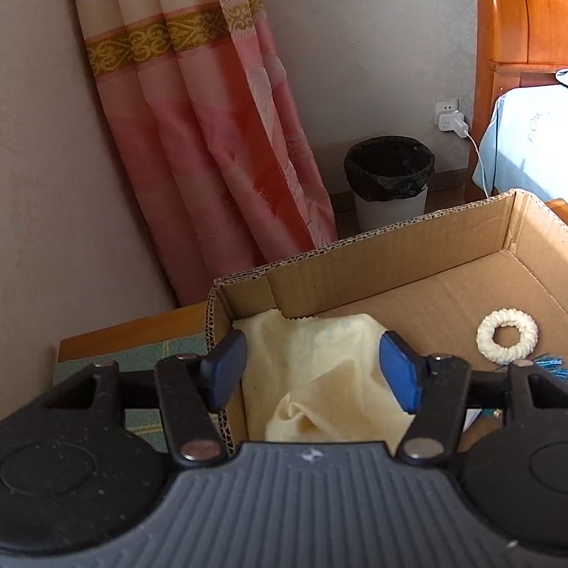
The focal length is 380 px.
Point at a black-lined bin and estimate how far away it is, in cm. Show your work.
Pixel: (389, 182)
Opposite edges: (351, 189), (434, 169)
Apparent size = √((434 - 351)² + (189 - 169)²) = 85 px
Actual size ≈ 23.2 cm
Depth = focal length × actual size / apparent size = 380 × 23.2 / 85 = 103.7 cm
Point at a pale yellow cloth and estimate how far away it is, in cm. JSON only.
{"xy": [326, 380], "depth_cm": 20.3}
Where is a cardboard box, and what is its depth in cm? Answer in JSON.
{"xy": [509, 233], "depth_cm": 29.4}
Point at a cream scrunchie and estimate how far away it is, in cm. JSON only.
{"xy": [507, 342], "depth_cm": 23.4}
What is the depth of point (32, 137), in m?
0.32
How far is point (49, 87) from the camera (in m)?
0.36
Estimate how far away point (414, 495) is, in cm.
4.8
